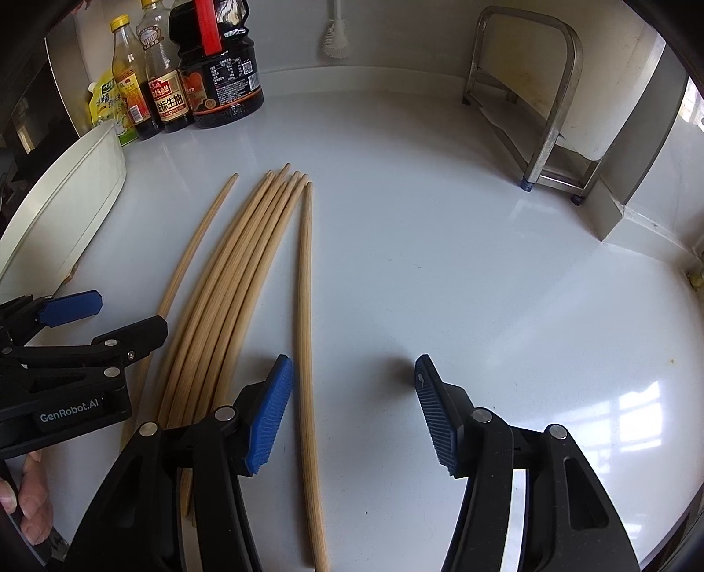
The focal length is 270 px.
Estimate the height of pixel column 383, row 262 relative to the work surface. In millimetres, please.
0 mm

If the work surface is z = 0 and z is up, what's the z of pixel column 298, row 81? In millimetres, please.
18 mm

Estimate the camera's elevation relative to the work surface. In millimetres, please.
124 mm

